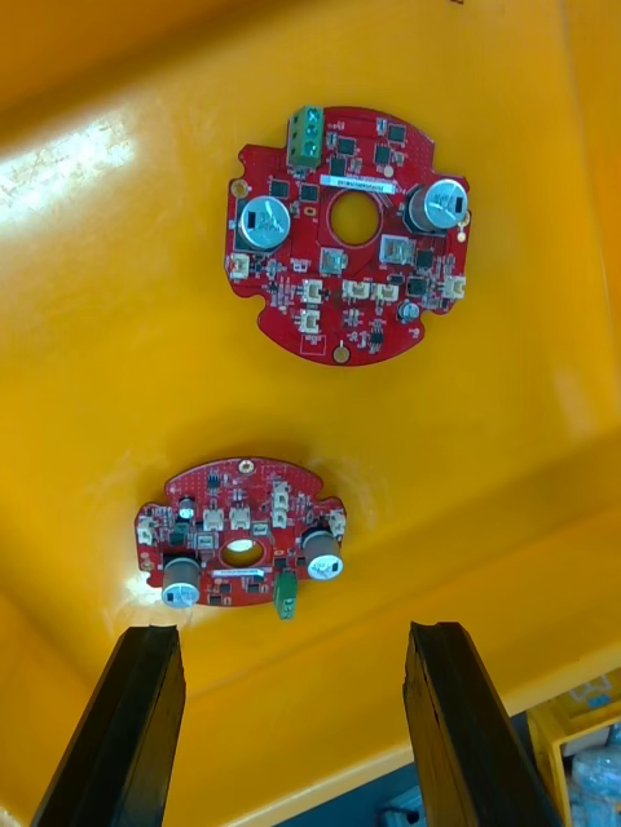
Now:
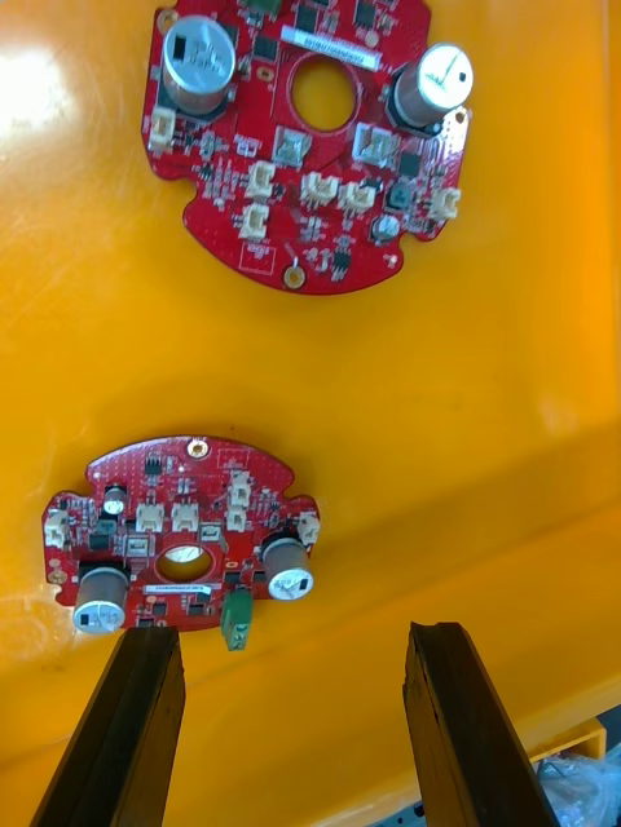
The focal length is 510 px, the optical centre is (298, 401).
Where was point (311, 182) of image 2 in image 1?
[349, 288]
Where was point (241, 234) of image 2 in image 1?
[300, 329]
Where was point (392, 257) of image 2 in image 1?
[416, 330]
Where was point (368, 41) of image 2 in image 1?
[385, 174]
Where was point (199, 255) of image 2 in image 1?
[268, 339]
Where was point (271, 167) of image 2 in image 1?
[319, 282]
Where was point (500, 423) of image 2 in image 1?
[517, 440]
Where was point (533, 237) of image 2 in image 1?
[533, 293]
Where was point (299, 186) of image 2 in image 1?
[341, 288]
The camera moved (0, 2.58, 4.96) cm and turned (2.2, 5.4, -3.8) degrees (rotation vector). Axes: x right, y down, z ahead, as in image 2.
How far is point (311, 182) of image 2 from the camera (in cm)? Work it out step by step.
Match in image 1: (349, 288)
Lens distortion: small
With the camera's turn undone = (349, 288) rotated by (-2.2, -5.4, 3.8) degrees = (307, 311)
Shift in y = 311 - 182 = 129 px
Pixels from centre = 311 - 401 = -90 px
Depth = (focal length × move down - pixels from centre × move ahead) / shift = (510 × 2.58 - (-90) × 4.96) / 129 = (1315.8 - (-446.4)) / 129 = 1762.2 / 129 = 13.7 cm
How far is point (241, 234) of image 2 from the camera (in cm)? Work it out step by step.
Match in image 1: (300, 329)
Lens distortion: small
With the camera's turn undone = (300, 329) rotated by (-2.2, -5.4, 3.8) degrees = (256, 347)
Shift in y = 347 - 234 = 113 px
Pixels from centre = 347 - 401 = -54 px
Depth = (focal length × move down - pixels from centre × move ahead) / shift = (510 × 2.58 - (-54) × 4.96) / 113 = (1315.8 - (-267.84)) / 113 = 1583.64 / 113 = 14.0 cm
